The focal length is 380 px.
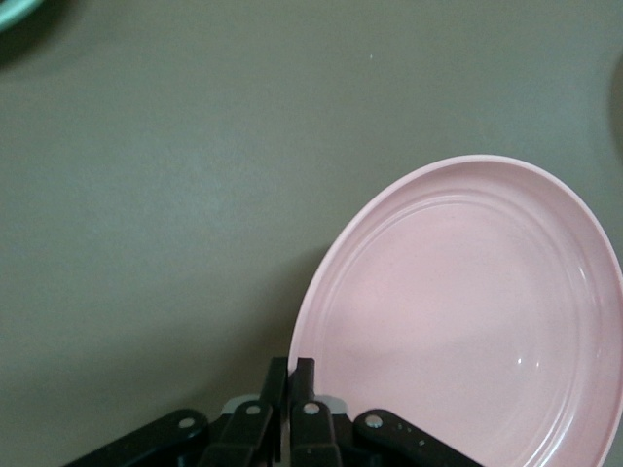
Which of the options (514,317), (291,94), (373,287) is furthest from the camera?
(291,94)

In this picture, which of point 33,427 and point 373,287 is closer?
point 373,287

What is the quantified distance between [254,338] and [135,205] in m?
0.112

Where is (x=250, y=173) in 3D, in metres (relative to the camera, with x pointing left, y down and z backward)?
(0.043, -0.043, -0.256)

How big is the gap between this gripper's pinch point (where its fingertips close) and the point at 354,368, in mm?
29

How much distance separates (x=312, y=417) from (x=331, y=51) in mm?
259

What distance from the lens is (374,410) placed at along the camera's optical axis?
4.44 inches

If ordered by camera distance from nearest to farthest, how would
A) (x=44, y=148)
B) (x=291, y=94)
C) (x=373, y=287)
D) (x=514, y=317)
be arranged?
(x=373, y=287) < (x=514, y=317) < (x=44, y=148) < (x=291, y=94)

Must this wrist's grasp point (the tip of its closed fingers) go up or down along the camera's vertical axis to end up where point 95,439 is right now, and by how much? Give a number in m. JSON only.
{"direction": "down", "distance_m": 0.053}

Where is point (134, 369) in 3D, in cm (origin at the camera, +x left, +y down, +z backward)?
(10.7, 7.8, -22.3)

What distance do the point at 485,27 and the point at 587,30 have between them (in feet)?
0.419

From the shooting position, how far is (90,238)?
22.2 cm

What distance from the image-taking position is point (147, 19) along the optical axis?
0.243 metres

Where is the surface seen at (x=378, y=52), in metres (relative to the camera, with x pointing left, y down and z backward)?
(-0.050, -0.146, -0.295)

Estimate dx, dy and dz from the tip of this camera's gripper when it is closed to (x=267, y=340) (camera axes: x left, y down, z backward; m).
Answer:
(0.021, 0.005, -0.085)

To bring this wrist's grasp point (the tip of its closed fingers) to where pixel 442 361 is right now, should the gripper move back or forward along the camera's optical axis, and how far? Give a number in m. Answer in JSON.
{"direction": "forward", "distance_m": 0.020}

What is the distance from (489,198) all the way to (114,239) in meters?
0.210

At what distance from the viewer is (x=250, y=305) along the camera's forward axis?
248 millimetres

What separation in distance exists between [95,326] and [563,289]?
0.260m

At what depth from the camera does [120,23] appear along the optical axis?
0.238 meters

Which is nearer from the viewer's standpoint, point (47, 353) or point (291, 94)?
point (47, 353)

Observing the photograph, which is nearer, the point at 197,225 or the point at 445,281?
the point at 445,281

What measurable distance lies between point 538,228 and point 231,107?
0.657ft

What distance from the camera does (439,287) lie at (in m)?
0.180

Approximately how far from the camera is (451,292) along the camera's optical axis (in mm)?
183

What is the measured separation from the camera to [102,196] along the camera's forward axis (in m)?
0.226

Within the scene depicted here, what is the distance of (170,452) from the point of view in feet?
0.329
